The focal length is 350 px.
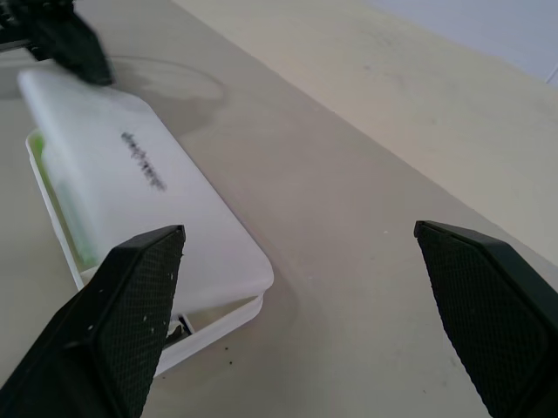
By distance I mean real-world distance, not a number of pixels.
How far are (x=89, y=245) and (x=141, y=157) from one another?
6.8 cm

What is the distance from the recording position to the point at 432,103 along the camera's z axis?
1.325 feet

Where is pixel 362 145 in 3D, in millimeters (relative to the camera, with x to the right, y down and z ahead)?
(83, -59, 324)

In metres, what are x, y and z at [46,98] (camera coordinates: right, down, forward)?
(-0.142, -0.068, 0.212)

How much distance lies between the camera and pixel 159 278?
0.268 feet

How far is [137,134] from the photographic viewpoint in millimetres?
217

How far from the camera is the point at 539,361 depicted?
2.24 inches

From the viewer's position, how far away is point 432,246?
0.093 m

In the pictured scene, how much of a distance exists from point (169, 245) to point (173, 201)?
0.091m

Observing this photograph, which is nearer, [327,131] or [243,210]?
[243,210]

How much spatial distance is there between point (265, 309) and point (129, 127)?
0.467 ft

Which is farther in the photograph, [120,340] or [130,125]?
[130,125]

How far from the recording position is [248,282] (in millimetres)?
162

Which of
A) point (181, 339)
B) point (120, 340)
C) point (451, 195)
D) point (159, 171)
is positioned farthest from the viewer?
point (451, 195)

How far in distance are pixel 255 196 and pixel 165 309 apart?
0.162 metres

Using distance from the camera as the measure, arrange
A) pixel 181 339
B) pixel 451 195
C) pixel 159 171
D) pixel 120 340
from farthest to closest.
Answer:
1. pixel 451 195
2. pixel 159 171
3. pixel 181 339
4. pixel 120 340

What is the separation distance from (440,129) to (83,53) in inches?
13.30

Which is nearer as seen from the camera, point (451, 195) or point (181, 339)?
point (181, 339)

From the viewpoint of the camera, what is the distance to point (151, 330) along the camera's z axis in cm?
7.5

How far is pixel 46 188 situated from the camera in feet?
0.620

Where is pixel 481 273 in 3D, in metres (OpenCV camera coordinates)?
(0.043, 0.013, 0.071)

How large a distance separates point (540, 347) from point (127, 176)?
18.5cm

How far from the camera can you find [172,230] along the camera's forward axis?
0.095 metres
